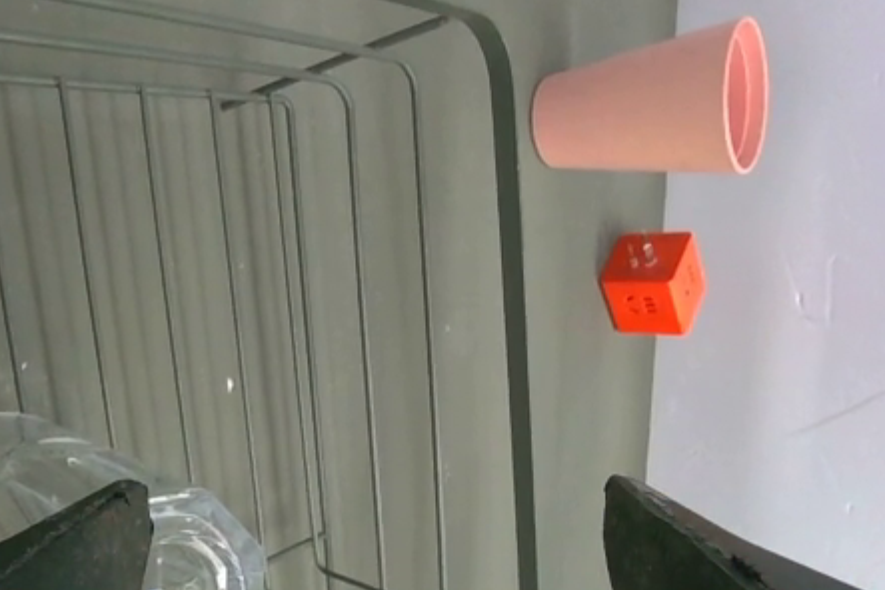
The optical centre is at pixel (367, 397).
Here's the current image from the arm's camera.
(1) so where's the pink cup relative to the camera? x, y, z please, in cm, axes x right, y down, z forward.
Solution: [17.9, -16.8, 44.5]
